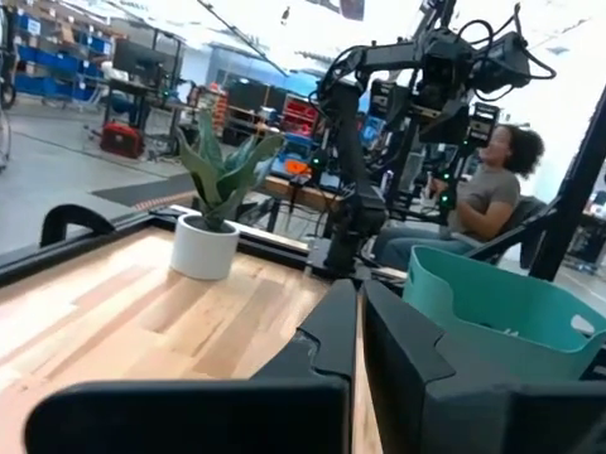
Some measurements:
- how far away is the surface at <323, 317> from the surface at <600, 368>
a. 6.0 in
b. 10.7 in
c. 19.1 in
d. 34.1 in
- d. 34.1 in
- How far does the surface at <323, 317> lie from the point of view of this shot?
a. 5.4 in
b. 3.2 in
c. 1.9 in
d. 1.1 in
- b. 3.2 in
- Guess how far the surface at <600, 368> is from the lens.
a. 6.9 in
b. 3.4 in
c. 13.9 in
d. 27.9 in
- d. 27.9 in
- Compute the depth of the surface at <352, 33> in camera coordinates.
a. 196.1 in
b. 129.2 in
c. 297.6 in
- a. 196.1 in
